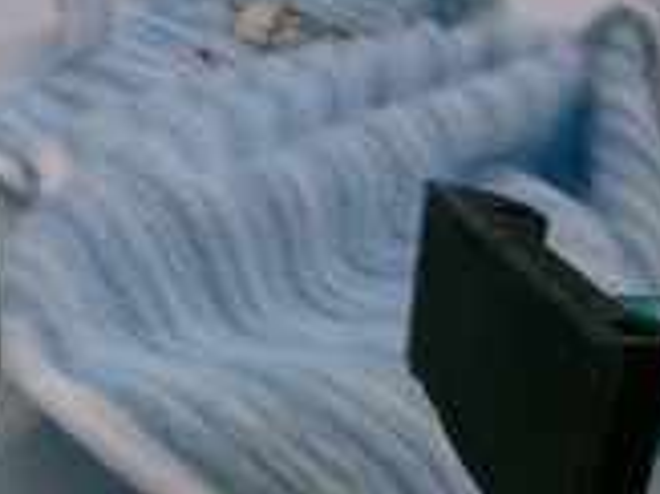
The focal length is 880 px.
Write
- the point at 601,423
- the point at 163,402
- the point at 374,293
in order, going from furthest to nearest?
the point at 374,293 → the point at 163,402 → the point at 601,423

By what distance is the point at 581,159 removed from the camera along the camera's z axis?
245 millimetres

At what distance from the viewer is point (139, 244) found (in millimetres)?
188

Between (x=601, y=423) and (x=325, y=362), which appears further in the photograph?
(x=325, y=362)

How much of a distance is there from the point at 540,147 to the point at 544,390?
0.17 metres

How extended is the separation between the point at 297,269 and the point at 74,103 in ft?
0.29

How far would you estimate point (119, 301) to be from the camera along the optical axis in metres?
0.18

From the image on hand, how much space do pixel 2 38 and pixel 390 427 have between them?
0.20 m

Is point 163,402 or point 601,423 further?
point 163,402

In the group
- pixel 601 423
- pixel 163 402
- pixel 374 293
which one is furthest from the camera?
pixel 374 293

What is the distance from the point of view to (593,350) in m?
0.07

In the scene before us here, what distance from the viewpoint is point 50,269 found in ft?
0.58

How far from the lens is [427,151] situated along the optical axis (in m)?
0.22

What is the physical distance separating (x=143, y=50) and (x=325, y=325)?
5.00 inches

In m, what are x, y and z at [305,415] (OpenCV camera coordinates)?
(-0.004, 0.026, 0.138)

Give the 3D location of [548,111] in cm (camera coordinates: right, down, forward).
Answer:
(5.4, -3.5, 24.2)

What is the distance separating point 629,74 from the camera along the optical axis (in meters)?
0.25

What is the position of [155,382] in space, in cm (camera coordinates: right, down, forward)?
(-2.8, 2.2, 13.9)

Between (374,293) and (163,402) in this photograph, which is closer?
(163,402)

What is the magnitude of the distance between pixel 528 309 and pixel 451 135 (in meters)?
0.15

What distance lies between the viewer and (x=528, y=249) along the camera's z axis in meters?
0.09

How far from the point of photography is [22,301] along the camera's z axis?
167 mm

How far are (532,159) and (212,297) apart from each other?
3.73 inches
